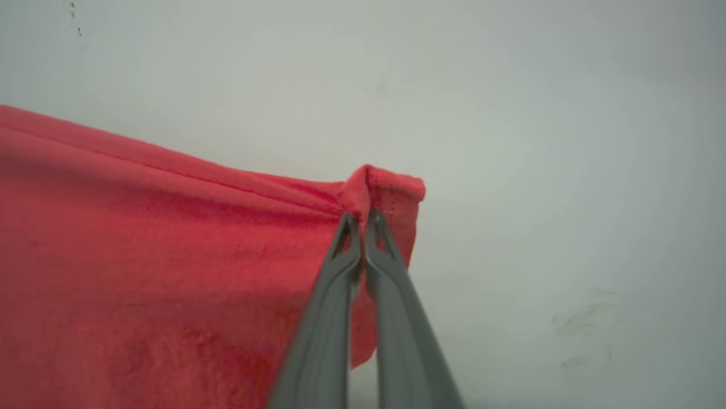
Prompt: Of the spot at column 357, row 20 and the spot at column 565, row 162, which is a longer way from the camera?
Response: Comparing the spot at column 357, row 20 with the spot at column 565, row 162, the object at greater depth is the spot at column 357, row 20.

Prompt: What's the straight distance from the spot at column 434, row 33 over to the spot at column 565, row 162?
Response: From the spot at column 434, row 33 to the spot at column 565, row 162 it is 0.244m.

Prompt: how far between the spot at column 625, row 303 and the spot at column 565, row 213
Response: The spot at column 565, row 213 lies at a distance from the spot at column 625, row 303 of about 0.184m.

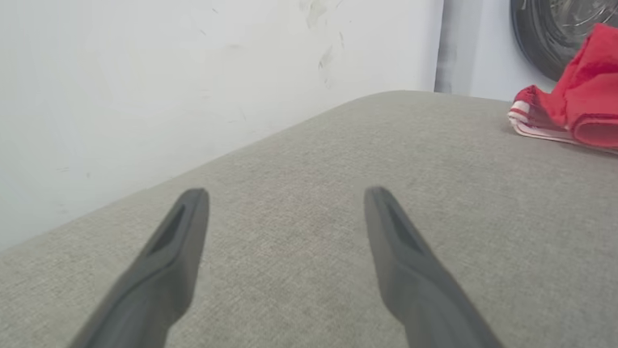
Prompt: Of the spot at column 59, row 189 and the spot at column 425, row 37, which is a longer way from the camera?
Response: Comparing the spot at column 59, row 189 with the spot at column 425, row 37, the object at greater depth is the spot at column 425, row 37.

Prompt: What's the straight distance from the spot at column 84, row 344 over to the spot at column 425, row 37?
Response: From the spot at column 84, row 344 to the spot at column 425, row 37 it is 1.084m.

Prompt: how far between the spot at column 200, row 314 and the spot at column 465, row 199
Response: The spot at column 465, row 199 lies at a distance from the spot at column 200, row 314 of about 0.178m.

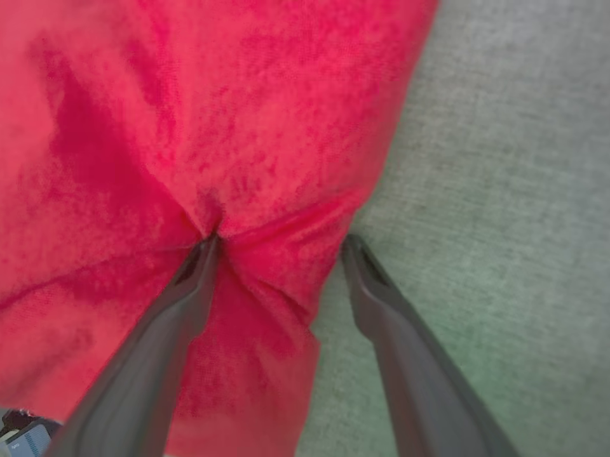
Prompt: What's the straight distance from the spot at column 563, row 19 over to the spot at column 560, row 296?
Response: From the spot at column 563, row 19 to the spot at column 560, row 296 it is 0.064m.

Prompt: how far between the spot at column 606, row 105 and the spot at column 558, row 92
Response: The spot at column 558, row 92 lies at a distance from the spot at column 606, row 105 of about 0.010m.

